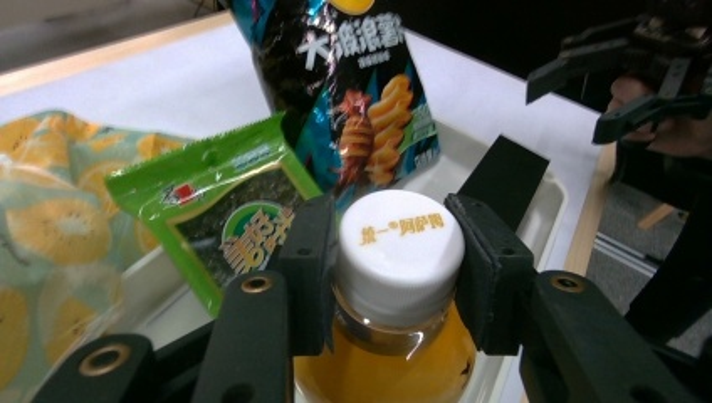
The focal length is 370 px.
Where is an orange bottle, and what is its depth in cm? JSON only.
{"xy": [402, 358], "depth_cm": 8.7}
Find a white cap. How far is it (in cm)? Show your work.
Location: (402, 242)
Edge pixels: (392, 324), (406, 192)
Span in the image = sqrt((406 - 392)^2 + (324 - 192)^2) = 133 px
Physical span: about 3.3 cm
Depth = focal length * physical span / span in the image = 370 * 3.3 / 133 = 9.2 cm
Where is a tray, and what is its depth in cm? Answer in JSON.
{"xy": [167, 313], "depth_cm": 22.9}
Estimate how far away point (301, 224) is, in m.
0.088
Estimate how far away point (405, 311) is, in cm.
8.2
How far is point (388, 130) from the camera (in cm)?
29.0
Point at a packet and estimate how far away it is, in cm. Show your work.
Location: (215, 195)
Edge pixels: (163, 244), (285, 141)
Span in the image = sqrt((285 - 163)^2 + (244 - 141)^2) = 160 px
Physical span: about 10.5 cm
Depth = focal length * physical span / span in the image = 370 * 10.5 / 160 = 24.3 cm
